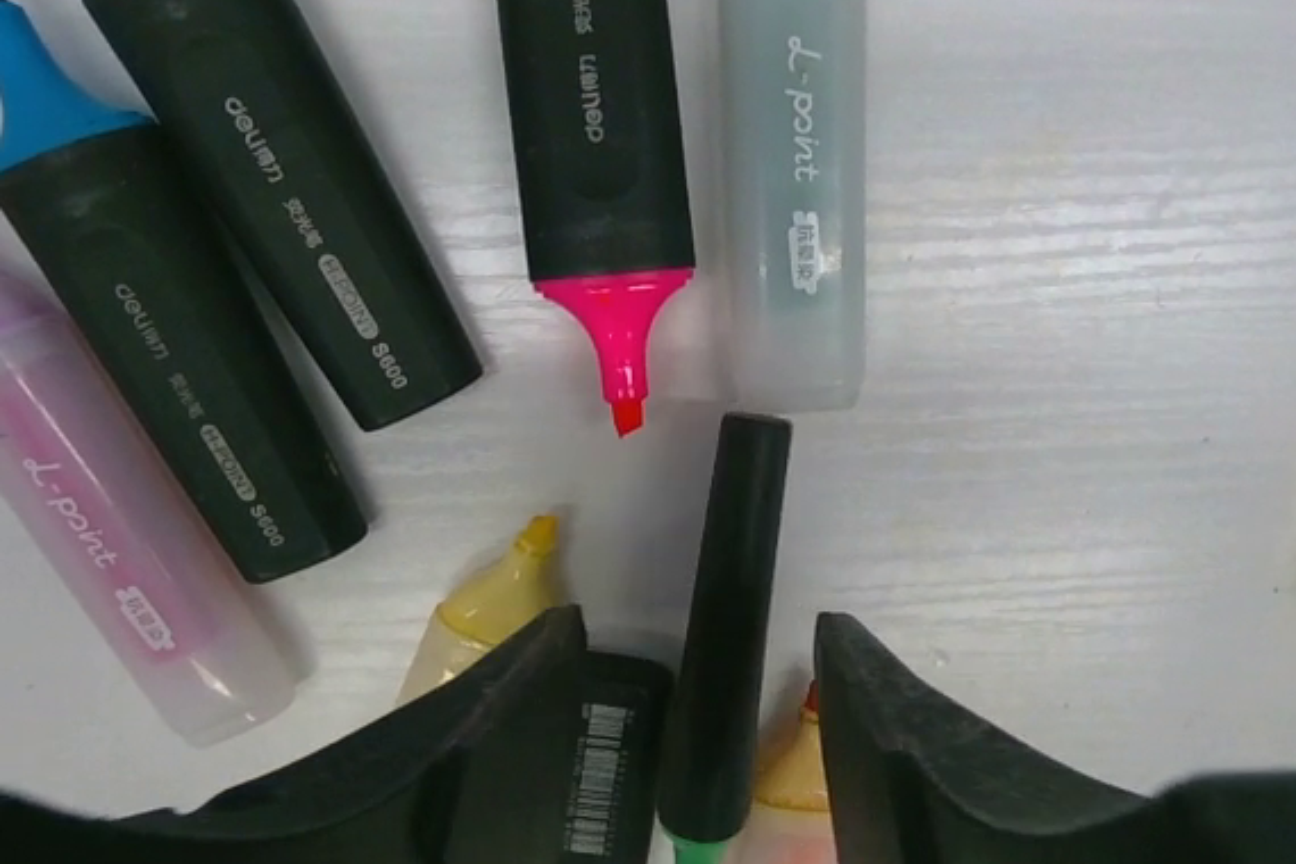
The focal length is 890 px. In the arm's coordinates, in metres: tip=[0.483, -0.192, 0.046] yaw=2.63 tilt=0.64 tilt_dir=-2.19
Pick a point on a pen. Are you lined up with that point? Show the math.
Pen: pixel (583, 32)
Where the gripper would land if lowered straight down: (697, 612)
Offset right in the image: about -0.015 m
Offset up in the image: about 0.092 m
Image right, in the arm's axes = (cos(yaw), sin(yaw)) = (cos(2.63), sin(2.63)) = (-0.872, 0.490)
Image up, in the arm's axes = (-sin(yaw), cos(yaw)) = (-0.490, -0.872)
Move = offset right * image right + offset up * image up = -0.015 * (-0.872, 0.490) + 0.092 * (-0.490, -0.872) = (-0.032, -0.088) m
New position = tip + move = (0.483, -0.192) + (-0.032, -0.088) = (0.451, -0.280) m
Distance to move = sqrt((-0.032)^2 + (-0.088)^2) = 0.094 m
Lined up (within 0.02 m)? 0.094 >= 0.02, so no
